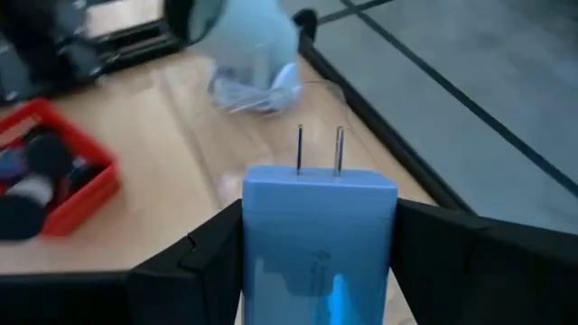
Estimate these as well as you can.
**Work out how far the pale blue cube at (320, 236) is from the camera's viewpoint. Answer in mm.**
81 mm.

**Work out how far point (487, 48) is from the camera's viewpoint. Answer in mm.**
1942 mm.

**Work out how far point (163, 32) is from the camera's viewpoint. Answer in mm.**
506 mm.

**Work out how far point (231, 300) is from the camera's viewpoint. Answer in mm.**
79 mm.

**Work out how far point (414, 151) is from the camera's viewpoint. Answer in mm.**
403 mm.

